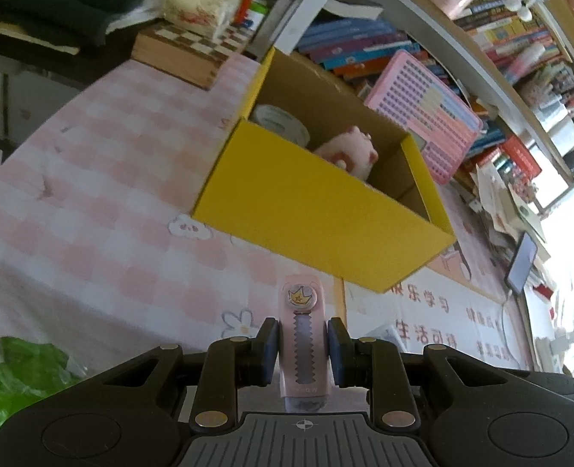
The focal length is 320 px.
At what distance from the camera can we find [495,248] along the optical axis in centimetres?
71.6

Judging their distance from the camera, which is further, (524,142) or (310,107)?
(524,142)

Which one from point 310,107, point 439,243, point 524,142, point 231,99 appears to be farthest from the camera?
point 524,142

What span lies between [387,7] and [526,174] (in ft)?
2.22

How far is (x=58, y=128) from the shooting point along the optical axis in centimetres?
26.1

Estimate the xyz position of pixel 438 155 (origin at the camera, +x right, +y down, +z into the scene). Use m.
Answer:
(0.376, -0.200, 0.723)

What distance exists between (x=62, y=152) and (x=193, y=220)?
0.15 m

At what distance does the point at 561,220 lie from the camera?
1.18 metres

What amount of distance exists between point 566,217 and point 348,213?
5.269 ft

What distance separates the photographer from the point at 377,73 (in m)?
0.68

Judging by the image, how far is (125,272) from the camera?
0.23 meters

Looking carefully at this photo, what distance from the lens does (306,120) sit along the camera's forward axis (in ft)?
1.40

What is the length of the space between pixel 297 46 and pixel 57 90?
0.52 metres

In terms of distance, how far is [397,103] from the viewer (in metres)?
0.65

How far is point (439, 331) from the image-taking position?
1.276 ft

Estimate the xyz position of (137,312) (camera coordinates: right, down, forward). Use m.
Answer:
(-0.111, 0.057, 0.213)

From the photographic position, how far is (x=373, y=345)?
95 millimetres

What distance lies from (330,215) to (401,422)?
229 millimetres

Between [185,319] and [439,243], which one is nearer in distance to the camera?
[185,319]

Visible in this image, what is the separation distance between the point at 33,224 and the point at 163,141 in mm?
175

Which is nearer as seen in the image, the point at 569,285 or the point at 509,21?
the point at 509,21

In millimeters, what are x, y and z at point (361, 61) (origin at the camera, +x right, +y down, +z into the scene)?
(169, -407, 661)

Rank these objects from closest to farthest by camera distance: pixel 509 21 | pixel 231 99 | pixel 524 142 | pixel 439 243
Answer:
pixel 439 243 → pixel 231 99 → pixel 509 21 → pixel 524 142
